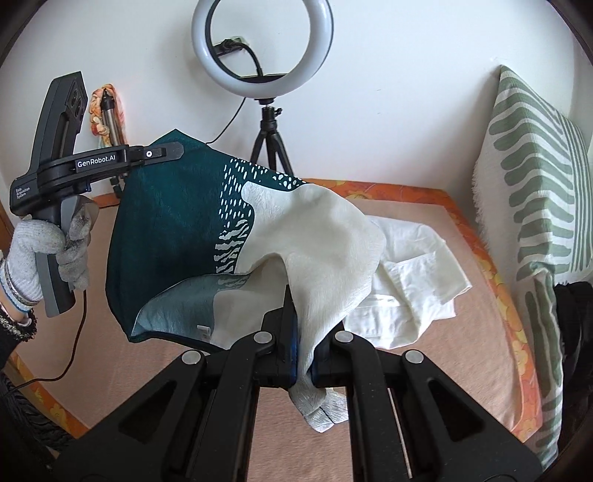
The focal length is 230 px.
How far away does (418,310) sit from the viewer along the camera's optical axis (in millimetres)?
252

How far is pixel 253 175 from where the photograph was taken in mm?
211

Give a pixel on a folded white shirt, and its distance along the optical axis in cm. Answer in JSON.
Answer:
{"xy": [411, 274], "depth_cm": 28.9}

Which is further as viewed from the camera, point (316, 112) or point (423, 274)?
point (316, 112)

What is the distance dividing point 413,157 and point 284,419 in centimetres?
58.8

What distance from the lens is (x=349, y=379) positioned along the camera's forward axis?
0.065 metres

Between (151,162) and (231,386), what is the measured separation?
20.0 cm

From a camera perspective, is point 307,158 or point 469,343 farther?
point 307,158

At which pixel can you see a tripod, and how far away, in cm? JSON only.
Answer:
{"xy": [268, 124], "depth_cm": 37.7}

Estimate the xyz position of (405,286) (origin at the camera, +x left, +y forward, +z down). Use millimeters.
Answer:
(-145, 278, 71)

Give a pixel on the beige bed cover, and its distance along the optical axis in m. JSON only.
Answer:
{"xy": [463, 345], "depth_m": 0.235}

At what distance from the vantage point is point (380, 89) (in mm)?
394

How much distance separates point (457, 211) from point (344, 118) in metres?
0.364

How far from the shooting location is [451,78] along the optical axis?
1.124 ft

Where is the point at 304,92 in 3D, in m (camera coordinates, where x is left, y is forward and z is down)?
(-0.013, 0.412, -0.296)

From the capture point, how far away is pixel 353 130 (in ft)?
1.526

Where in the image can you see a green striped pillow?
(534, 178)

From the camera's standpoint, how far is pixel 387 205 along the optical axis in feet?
1.569

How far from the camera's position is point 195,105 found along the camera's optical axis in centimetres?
42.0

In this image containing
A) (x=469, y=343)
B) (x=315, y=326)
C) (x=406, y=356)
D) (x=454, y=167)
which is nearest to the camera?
(x=406, y=356)

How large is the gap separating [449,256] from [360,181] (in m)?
0.320
